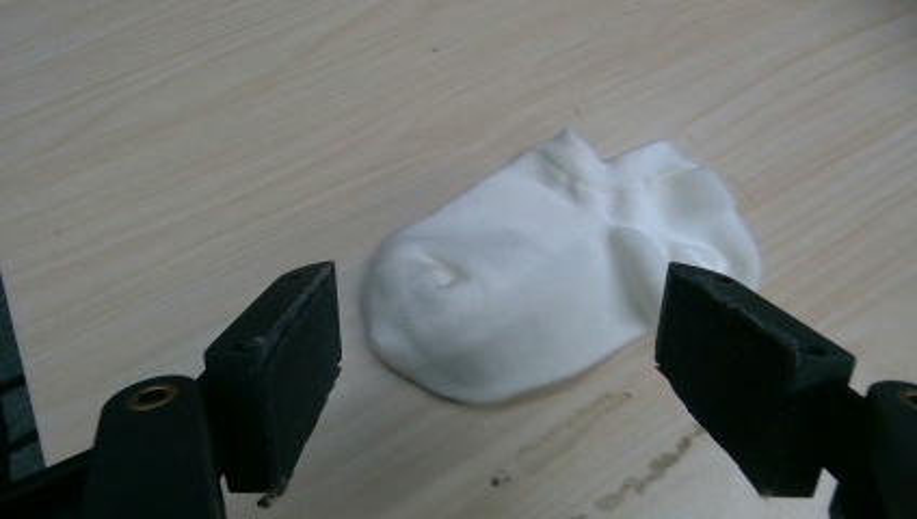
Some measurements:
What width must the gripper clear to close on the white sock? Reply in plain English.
It measures about 81 millimeters.
